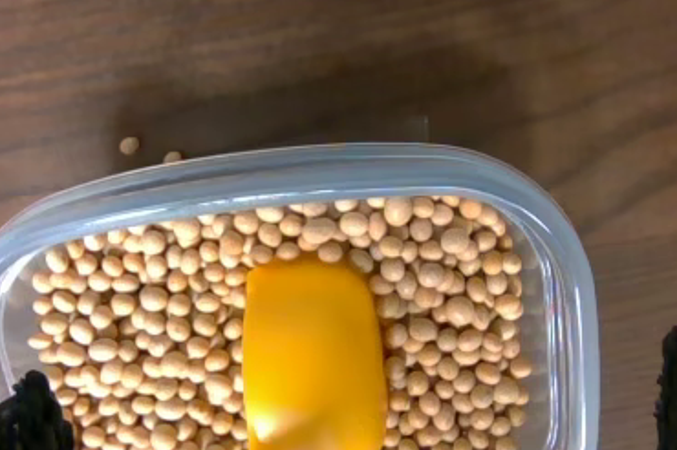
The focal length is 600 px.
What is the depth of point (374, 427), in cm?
16.1
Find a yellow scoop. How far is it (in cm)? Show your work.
Location: (315, 383)
Opposite edges: (246, 396), (385, 394)
Apparent size = √((385 - 246)² + (396 - 394)²) = 139 px
True size ≈ 3.8 cm
Distance from the camera = focal length · true size / apparent size = 600 · 3.8 / 139 = 16.4 cm
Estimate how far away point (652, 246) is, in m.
0.221
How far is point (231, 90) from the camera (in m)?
0.203
